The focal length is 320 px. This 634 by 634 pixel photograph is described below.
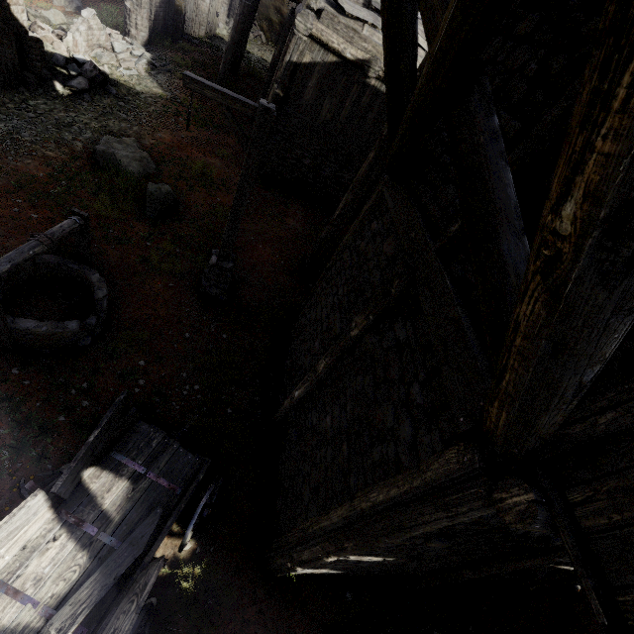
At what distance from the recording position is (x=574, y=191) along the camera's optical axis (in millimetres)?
1045

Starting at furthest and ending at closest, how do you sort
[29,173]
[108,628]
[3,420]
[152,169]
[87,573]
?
[152,169]
[29,173]
[3,420]
[87,573]
[108,628]

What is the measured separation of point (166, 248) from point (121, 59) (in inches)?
430

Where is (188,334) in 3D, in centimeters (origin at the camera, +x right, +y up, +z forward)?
(-310, -42, 765)

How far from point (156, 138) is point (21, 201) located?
5.37 m

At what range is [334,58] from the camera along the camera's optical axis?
1050 cm

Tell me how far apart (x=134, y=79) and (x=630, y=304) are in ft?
57.4

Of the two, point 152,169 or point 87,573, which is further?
point 152,169

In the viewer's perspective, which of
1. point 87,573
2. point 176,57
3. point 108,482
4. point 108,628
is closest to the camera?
point 108,628

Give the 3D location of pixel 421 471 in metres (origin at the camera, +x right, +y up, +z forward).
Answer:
(0.95, -1.40, 2.88)

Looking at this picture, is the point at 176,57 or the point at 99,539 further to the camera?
the point at 176,57

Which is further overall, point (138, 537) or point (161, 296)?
point (161, 296)

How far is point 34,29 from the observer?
11.6 metres

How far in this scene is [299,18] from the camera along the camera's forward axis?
9727mm

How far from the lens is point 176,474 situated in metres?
5.23

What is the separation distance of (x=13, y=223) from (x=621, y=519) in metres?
10.9

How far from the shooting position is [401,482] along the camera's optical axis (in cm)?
304

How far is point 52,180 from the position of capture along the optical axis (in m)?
8.45

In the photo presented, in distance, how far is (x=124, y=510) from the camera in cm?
464

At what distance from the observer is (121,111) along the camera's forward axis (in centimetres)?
1148

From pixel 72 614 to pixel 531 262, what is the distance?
5804mm

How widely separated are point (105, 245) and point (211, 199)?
3.98 m

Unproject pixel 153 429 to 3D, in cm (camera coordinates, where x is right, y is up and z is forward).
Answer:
(-285, -196, 552)
